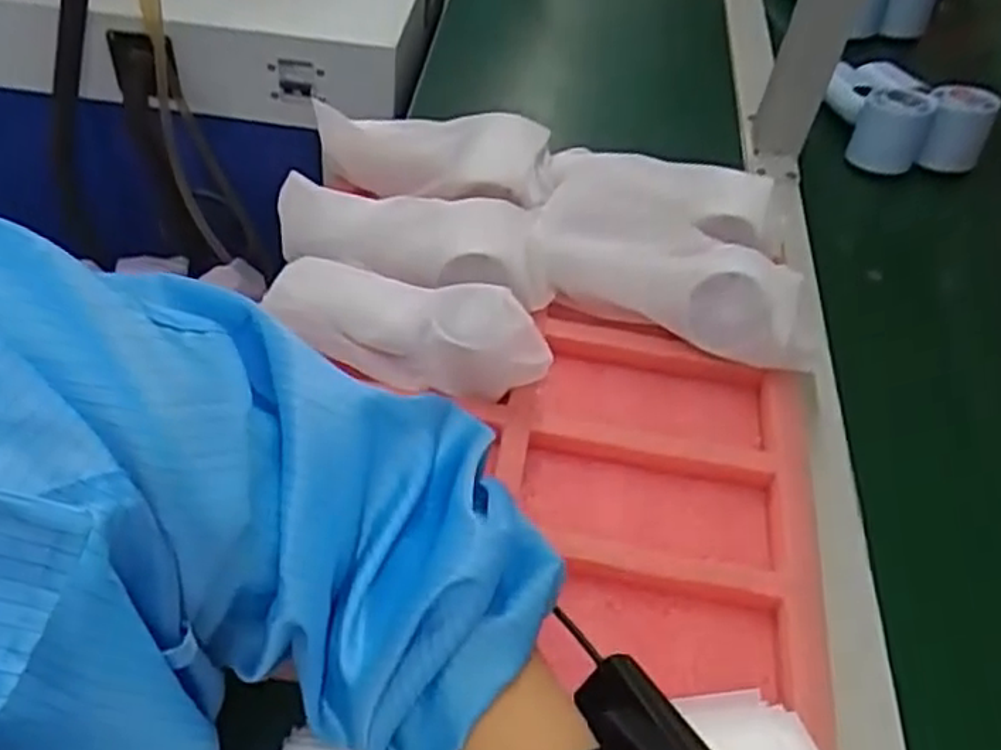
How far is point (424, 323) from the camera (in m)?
0.511
